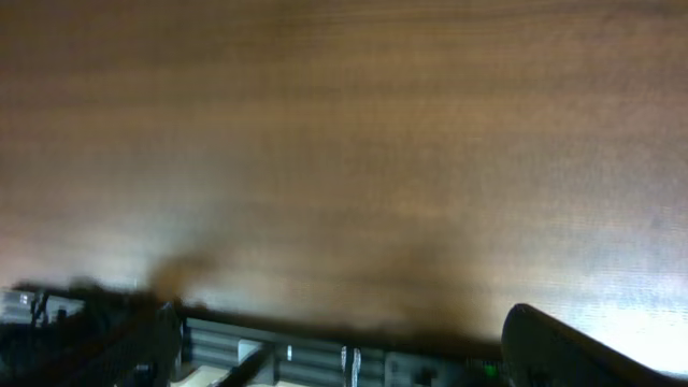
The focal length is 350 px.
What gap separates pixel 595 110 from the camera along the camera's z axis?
0.311 m

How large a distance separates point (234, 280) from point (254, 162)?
0.483 ft

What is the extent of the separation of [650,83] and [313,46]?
1.041ft

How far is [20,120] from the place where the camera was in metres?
0.523

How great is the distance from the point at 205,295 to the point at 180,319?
0.159ft

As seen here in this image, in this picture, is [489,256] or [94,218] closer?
[489,256]

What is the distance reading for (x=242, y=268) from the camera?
1.399 feet

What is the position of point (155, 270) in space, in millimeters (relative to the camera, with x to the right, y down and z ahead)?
(-249, 105, 466)

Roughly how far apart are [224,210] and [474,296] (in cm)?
30.1

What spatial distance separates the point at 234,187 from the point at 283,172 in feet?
0.220

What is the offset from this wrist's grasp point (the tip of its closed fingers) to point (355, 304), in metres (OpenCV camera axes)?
(0.016, 0.090, 0.293)

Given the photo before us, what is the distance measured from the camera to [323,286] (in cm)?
39.7

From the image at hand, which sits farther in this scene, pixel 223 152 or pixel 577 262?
pixel 223 152

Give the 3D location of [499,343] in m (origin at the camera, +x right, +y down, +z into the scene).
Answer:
(0.159, 0.151, 0.347)

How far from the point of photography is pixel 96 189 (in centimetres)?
48.8

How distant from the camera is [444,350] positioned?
1.189 ft

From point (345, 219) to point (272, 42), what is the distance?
219 millimetres

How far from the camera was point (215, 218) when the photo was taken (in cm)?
43.3

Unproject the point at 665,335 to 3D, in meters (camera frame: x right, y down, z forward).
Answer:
(0.287, 0.127, 0.306)

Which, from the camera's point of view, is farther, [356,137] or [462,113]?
[356,137]

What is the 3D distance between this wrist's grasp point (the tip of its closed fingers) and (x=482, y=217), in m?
0.286

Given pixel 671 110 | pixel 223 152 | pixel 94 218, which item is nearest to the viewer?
pixel 671 110

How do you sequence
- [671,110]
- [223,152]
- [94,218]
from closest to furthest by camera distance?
1. [671,110]
2. [223,152]
3. [94,218]

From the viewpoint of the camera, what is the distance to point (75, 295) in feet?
1.681

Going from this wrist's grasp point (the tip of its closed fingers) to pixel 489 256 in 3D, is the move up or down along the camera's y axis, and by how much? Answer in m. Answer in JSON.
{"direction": "down", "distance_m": 0.028}

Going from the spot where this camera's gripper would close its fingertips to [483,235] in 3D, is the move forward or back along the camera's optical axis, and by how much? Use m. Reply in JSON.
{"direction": "forward", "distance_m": 0.250}

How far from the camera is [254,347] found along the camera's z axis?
402mm
